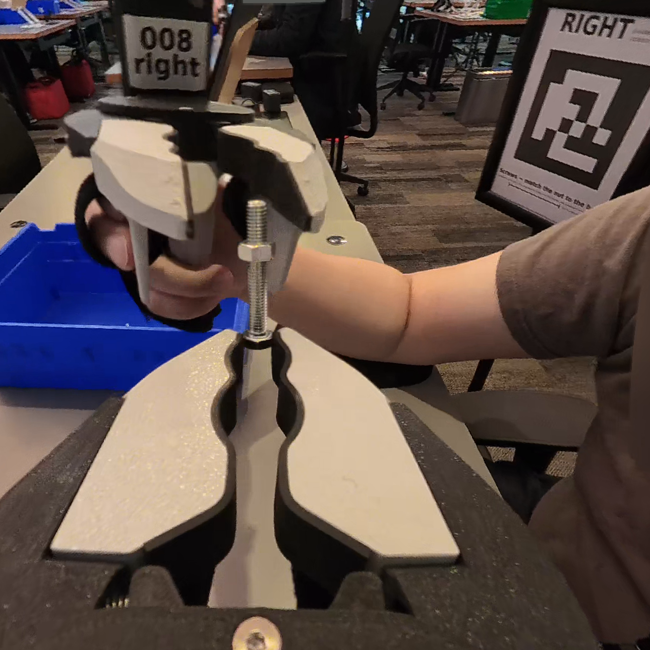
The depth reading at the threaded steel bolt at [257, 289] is 4.7 in.
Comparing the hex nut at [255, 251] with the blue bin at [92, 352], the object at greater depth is the blue bin.
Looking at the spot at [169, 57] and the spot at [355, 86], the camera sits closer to the spot at [169, 57].
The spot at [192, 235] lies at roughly 4.1 in from the camera.
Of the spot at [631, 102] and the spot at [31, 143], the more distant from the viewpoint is the spot at [31, 143].
